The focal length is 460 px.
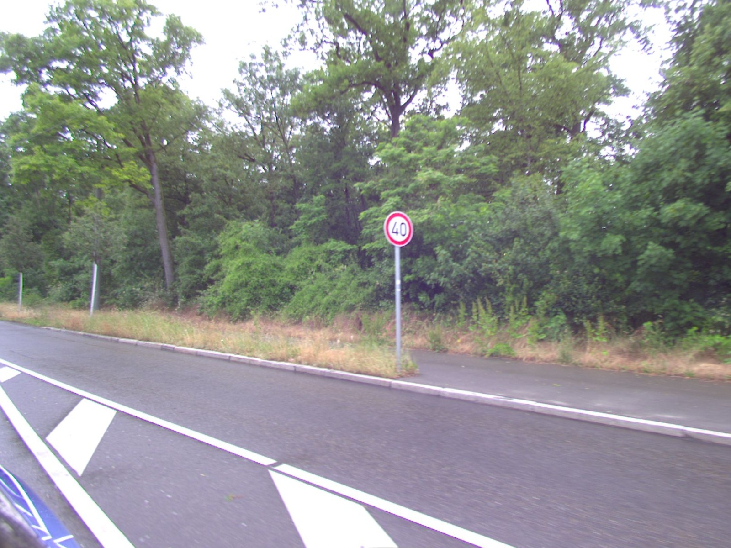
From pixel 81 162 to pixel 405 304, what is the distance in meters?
18.5

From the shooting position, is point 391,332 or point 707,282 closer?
point 707,282

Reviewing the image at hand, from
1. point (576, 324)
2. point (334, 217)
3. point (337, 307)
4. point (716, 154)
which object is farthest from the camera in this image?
point (334, 217)

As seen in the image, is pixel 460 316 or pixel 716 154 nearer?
pixel 716 154

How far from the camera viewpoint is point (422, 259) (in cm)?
1367

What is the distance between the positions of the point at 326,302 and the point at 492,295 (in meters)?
6.53

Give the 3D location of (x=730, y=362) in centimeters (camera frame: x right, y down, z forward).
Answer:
(716, 168, 860)

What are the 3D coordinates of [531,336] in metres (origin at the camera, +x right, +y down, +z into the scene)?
(4.23, 1.55, 11.40)

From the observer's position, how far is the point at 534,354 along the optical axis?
10.3 metres

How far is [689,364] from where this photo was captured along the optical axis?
339 inches

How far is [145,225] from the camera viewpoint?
31.7 metres

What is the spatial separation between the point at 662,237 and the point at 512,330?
12.8ft

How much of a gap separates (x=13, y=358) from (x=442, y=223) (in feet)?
35.5

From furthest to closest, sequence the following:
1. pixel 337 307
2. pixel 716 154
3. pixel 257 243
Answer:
pixel 257 243 → pixel 337 307 → pixel 716 154

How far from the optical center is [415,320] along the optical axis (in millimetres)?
14188

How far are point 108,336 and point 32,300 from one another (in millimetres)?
31458

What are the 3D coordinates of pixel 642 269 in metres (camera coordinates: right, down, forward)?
(6.59, -0.09, 10.53)

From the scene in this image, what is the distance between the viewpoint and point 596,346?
433 inches

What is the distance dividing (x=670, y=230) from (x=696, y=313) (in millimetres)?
1889

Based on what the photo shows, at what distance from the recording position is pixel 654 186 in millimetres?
9934

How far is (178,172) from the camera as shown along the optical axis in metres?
36.5

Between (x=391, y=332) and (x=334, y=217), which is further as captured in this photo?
(x=334, y=217)

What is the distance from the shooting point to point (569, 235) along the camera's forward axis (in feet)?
34.1
